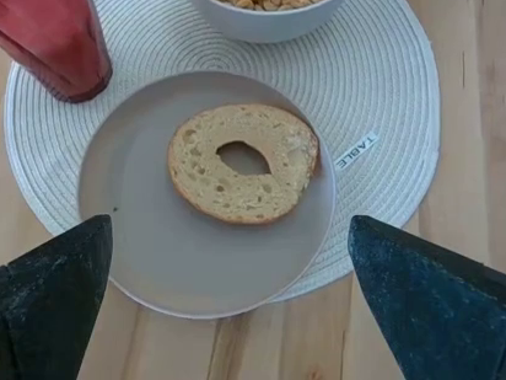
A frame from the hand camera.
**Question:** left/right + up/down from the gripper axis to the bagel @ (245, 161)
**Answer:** Right 26 mm, down 48 mm.

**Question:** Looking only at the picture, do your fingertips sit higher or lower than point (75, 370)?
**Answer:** Higher.

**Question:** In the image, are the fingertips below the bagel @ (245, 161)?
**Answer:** Yes.

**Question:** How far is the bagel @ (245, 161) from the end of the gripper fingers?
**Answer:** Roughly 198 mm.

